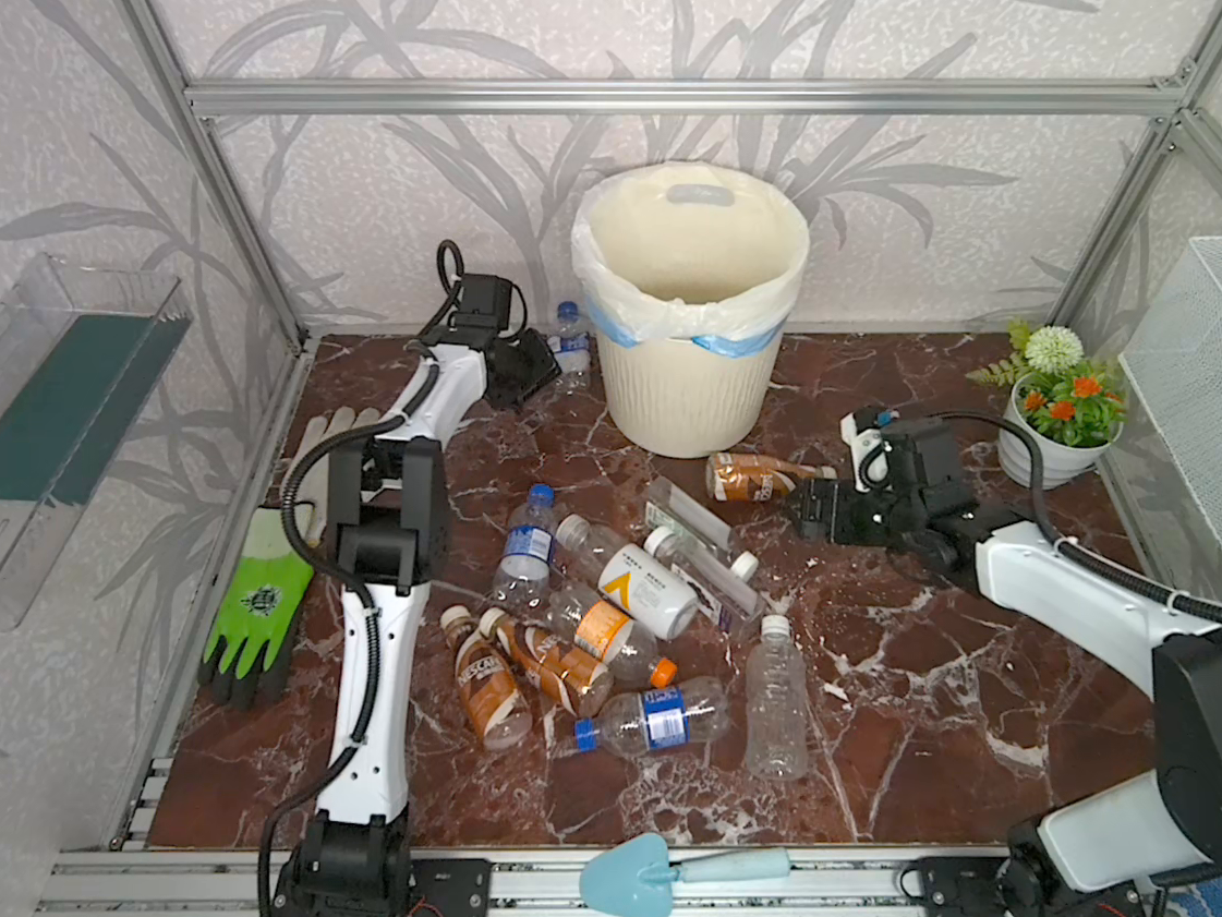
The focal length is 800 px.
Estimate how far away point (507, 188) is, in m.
1.098
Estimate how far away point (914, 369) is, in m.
1.201
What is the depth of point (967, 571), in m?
0.658
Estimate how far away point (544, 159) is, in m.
1.066
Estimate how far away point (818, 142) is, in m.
1.048
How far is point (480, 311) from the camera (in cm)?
93.3
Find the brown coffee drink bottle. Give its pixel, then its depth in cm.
(730, 477), 100.2 cm
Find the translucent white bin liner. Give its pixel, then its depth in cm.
(669, 249), 105.2 cm
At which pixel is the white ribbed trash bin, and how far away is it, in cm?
(689, 297), 85.7 cm
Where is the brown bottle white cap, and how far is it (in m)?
(488, 680), 0.839 m
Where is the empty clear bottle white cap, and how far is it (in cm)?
(777, 656), 85.1 cm
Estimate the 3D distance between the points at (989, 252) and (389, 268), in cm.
89.3
